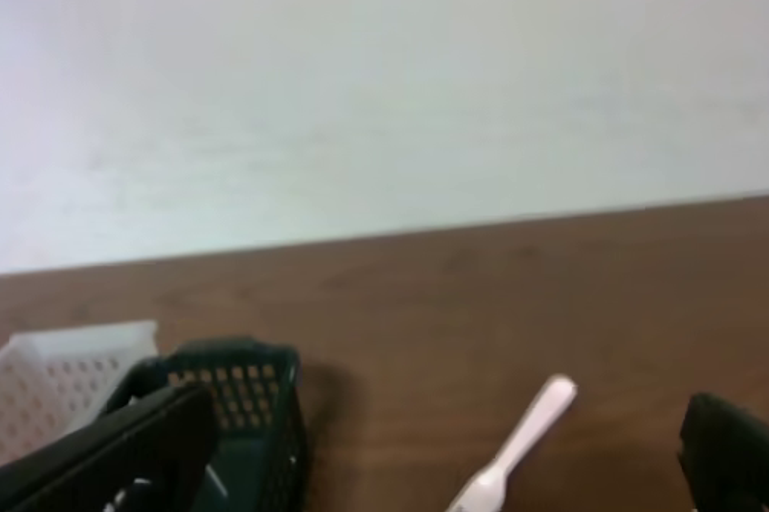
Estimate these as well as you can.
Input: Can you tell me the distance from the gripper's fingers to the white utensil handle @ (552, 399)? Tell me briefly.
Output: The straight-line distance between the gripper tips and the white utensil handle @ (552, 399) is 31.7cm.
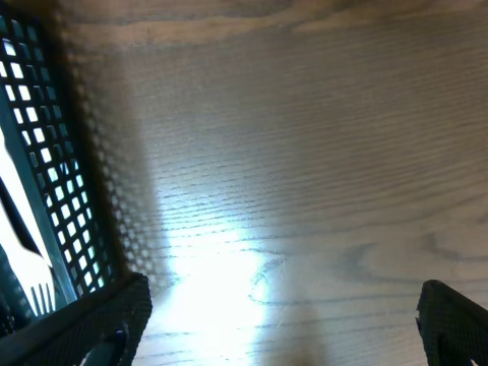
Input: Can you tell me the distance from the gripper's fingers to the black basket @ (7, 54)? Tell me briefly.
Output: The straight-line distance between the gripper tips and the black basket @ (7, 54) is 19.5cm.
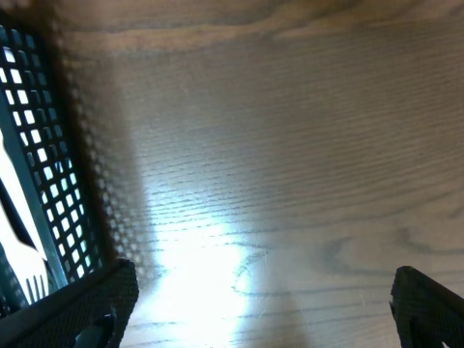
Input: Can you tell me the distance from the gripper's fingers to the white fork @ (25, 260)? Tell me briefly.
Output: The straight-line distance between the gripper tips and the white fork @ (25, 260) is 25.9cm.
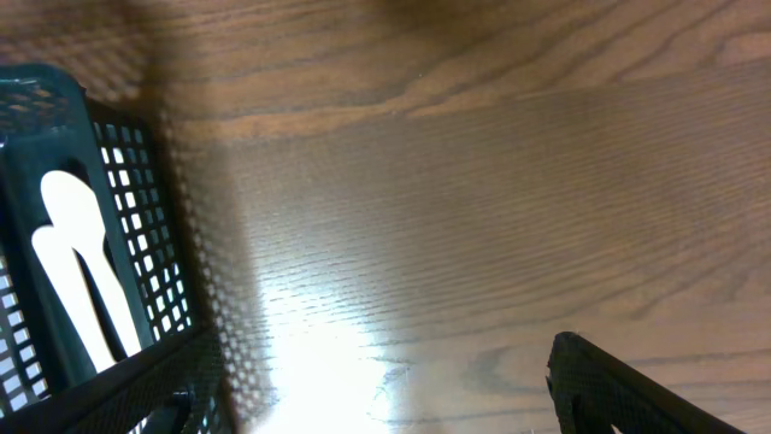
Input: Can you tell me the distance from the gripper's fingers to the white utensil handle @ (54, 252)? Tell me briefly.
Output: The straight-line distance between the gripper tips and the white utensil handle @ (54, 252) is 26.7cm.
